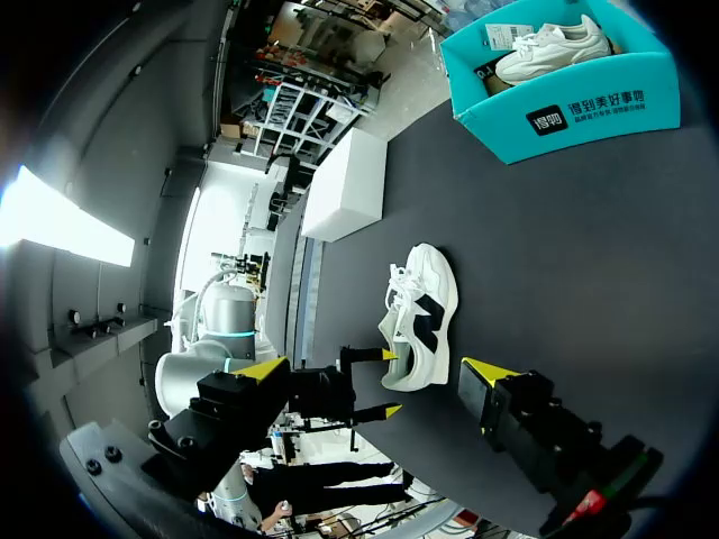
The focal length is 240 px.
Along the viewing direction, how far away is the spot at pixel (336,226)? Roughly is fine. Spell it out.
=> Seventy-eight centimetres
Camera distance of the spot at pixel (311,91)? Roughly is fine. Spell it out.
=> Two hundred forty-three centimetres
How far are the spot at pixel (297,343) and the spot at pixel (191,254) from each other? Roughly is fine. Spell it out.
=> Three hundred eighty-two centimetres
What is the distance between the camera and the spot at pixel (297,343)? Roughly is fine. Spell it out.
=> One hundred thirty-two centimetres
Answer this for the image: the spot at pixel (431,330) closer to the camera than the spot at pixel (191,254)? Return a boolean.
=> True
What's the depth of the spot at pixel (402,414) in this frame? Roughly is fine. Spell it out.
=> Fifty centimetres
